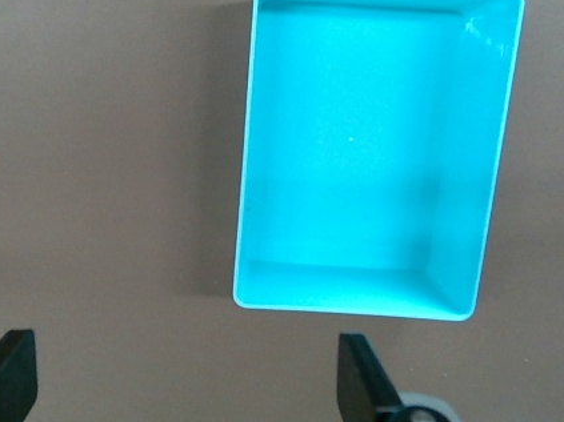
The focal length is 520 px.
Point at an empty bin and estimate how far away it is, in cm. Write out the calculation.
Pixel: (459, 157)
Edges: (244, 138), (498, 156)
Span in pixels = sqrt((498 - 244)^2 + (156 - 138)^2) = 255 px
True span ≈ 25.6 cm
Distance = focal length * true span / span in pixels = 520 * 25.6 / 255 = 52.2 cm
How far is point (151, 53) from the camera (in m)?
0.564
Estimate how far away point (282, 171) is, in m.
0.588
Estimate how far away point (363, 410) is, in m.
0.120
